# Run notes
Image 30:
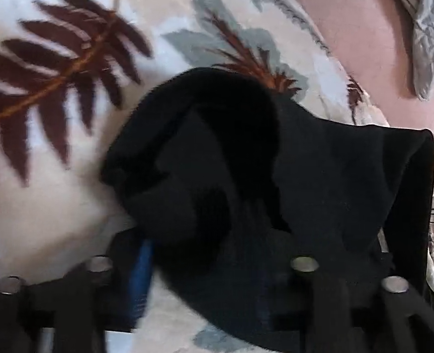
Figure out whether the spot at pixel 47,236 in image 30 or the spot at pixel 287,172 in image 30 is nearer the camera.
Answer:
The spot at pixel 47,236 in image 30
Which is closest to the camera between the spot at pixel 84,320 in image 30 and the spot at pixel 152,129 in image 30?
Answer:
The spot at pixel 84,320 in image 30
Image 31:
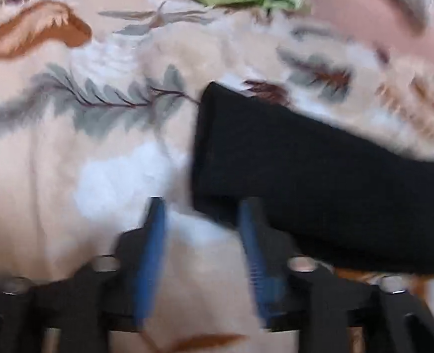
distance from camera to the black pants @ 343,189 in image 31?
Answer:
199 millimeters
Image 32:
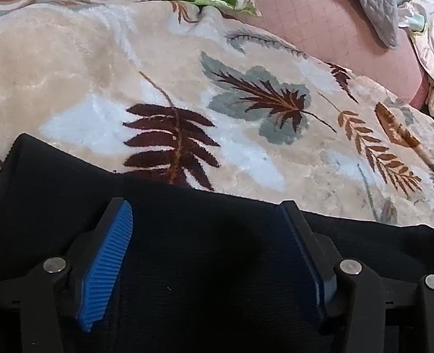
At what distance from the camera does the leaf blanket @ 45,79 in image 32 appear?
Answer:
119 millimeters
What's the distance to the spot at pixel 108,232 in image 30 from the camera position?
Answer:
108 millimeters
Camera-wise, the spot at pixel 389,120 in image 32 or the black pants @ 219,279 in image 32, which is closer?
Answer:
The black pants @ 219,279 in image 32
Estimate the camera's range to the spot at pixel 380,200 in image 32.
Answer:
244 millimeters
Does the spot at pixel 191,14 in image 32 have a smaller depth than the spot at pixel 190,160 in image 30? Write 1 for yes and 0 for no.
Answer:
0
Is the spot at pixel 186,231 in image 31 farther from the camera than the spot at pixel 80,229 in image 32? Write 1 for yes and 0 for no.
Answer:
1
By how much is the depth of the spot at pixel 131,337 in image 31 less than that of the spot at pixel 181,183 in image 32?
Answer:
30 millimeters
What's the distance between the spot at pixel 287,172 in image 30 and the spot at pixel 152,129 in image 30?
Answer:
61 millimeters
